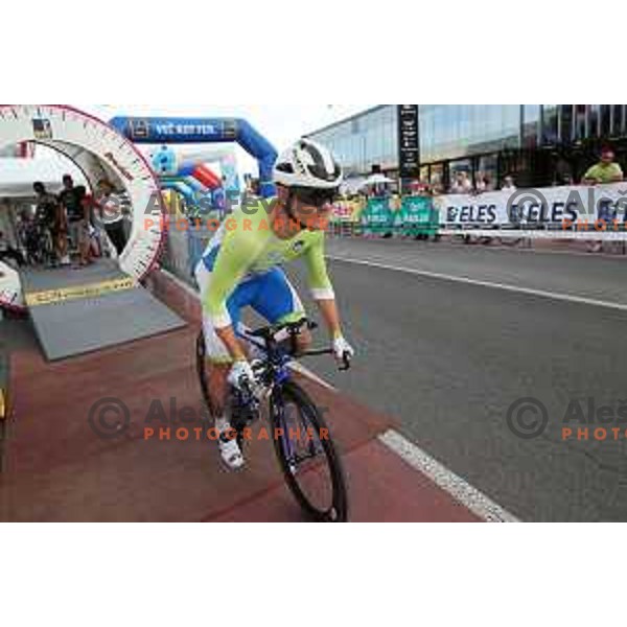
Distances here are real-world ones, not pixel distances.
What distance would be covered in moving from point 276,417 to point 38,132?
7.56m

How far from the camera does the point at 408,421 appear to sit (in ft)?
12.3

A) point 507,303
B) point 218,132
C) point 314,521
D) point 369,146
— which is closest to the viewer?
point 314,521

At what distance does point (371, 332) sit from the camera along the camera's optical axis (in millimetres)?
6113

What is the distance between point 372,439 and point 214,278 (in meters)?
1.67

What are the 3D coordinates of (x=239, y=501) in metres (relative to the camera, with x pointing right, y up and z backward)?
(-0.42, -1.08, -2.91)

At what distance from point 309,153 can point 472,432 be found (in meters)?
2.24

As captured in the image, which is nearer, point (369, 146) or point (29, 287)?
point (29, 287)

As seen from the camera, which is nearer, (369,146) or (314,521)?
(314,521)

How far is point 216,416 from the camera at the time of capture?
342 cm

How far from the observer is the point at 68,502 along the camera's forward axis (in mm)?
2982

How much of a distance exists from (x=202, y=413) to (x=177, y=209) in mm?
22459

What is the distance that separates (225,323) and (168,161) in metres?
19.7

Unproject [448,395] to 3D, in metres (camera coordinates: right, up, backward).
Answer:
(1.10, -0.67, -4.11)

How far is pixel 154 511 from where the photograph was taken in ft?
9.37

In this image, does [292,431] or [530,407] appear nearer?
[292,431]

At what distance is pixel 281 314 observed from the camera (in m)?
3.23

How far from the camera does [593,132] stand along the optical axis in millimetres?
22484

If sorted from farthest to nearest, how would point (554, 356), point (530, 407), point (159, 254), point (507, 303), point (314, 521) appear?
point (159, 254)
point (507, 303)
point (554, 356)
point (530, 407)
point (314, 521)

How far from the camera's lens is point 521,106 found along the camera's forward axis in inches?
989

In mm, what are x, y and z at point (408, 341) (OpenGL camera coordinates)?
(1055, -309, -5656)

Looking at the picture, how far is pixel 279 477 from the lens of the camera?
3.13 meters

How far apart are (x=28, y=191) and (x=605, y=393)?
1334 cm
